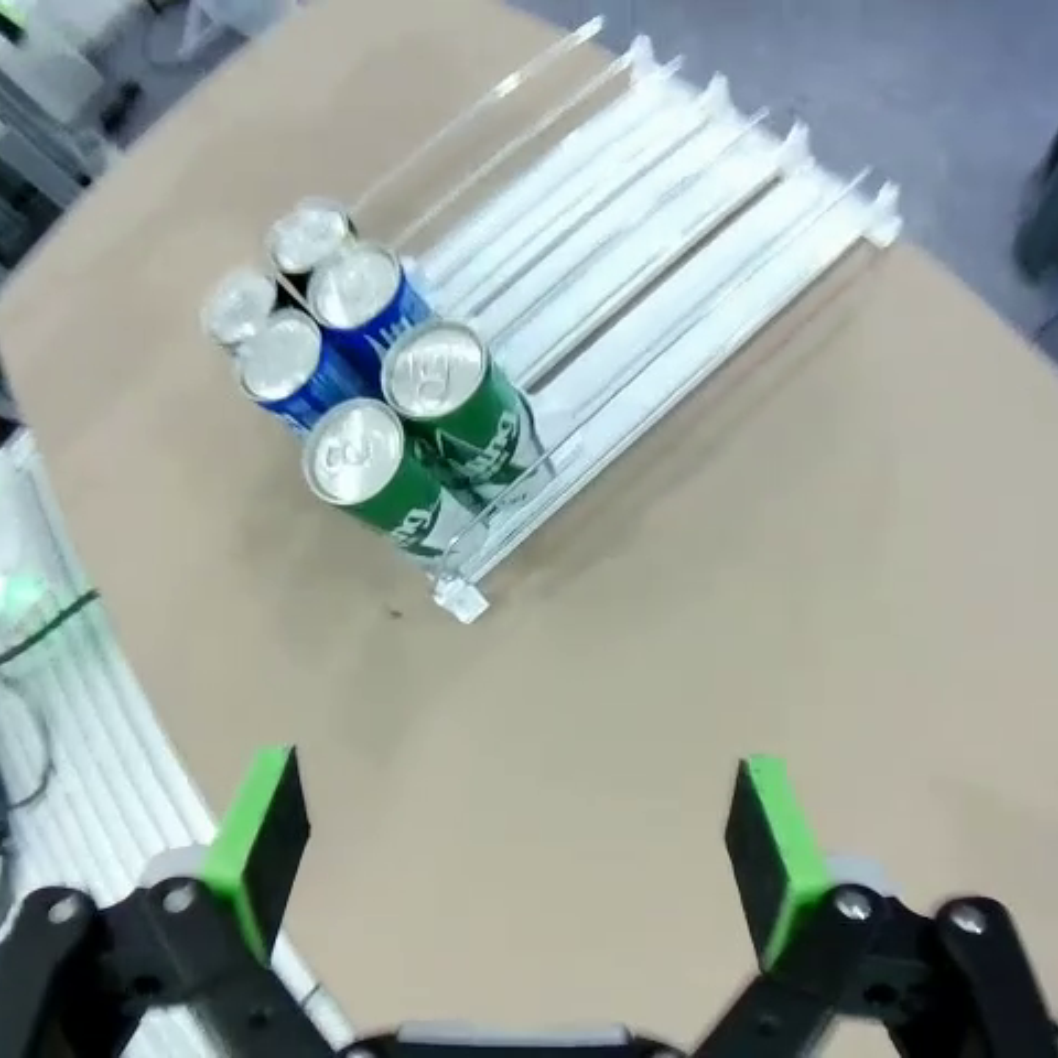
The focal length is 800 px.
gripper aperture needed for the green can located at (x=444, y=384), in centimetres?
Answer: 4.7 cm.
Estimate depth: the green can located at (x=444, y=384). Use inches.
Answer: 14.0 in.
